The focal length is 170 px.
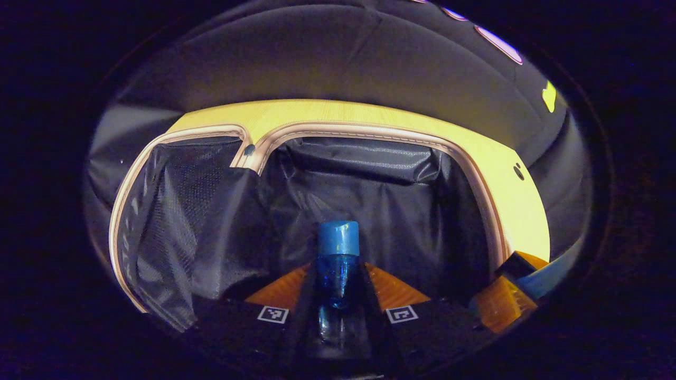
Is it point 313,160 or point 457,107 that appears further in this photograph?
point 457,107

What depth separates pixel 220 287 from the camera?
0.236ft

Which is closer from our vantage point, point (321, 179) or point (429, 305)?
point (429, 305)

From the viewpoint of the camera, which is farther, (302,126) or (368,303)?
(302,126)

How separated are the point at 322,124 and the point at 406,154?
0.097 m

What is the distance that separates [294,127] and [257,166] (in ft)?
0.186

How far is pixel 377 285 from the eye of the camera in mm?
98

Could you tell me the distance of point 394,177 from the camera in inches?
7.47

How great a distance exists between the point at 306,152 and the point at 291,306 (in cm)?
15.5

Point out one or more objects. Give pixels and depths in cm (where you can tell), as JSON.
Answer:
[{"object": "open suitcase", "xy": [369, 132], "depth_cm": 15.8}, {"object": "dark mesh divider", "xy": [179, 211]}, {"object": "blue bottle", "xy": [338, 264], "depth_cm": 12.7}]

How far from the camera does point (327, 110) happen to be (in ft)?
0.916

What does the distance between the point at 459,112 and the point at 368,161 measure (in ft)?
0.976

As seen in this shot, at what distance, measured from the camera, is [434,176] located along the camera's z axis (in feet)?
0.615

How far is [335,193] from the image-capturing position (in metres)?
0.192

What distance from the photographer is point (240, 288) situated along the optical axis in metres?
0.081

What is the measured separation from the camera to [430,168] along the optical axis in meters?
0.183

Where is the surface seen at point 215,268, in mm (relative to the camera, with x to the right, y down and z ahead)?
(-83, 56, 78)

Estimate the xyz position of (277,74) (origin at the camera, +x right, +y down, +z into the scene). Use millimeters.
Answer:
(-112, -235, 209)
